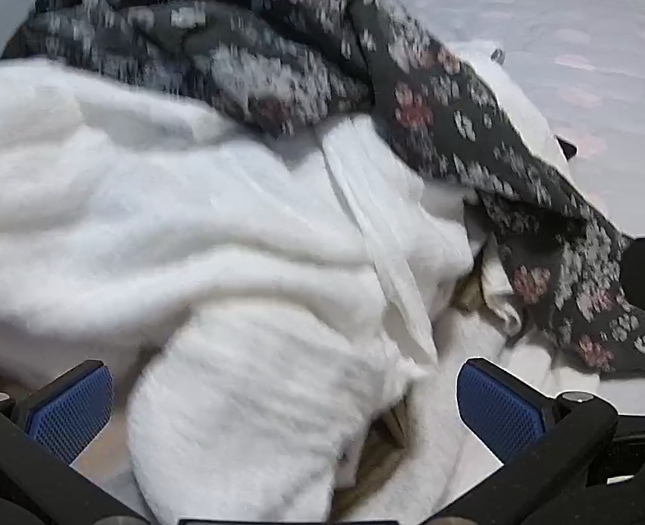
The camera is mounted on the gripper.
1. closer one? pixel column 232, row 291 / pixel column 242, row 158
pixel column 232, row 291
2. closer one? pixel column 153, row 445 / pixel column 378, row 109
pixel column 153, row 445
3. closer one? pixel column 339, row 95 / pixel column 399, row 276
pixel column 399, row 276
4. Report the depth value at pixel column 230, row 267. (Unit: cm) Leave out the unit.
17.5
5. How much distance lies between pixel column 242, row 158 and pixel column 153, row 445, point to point? (Unit: cm) Leave out the unit.
11.8
